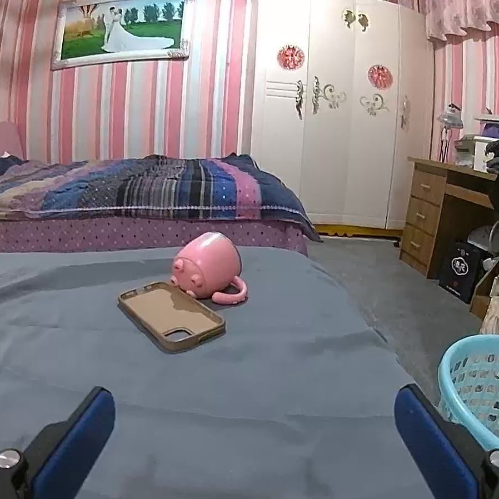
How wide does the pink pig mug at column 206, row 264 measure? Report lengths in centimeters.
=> The pink pig mug at column 206, row 264: about 9.0 centimeters.
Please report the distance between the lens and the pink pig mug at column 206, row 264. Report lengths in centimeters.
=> 41.8 centimeters, roughly.
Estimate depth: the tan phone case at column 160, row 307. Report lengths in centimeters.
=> It's about 40.8 centimeters away.
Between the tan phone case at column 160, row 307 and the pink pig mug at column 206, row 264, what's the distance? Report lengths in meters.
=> That's roughly 0.077 meters.
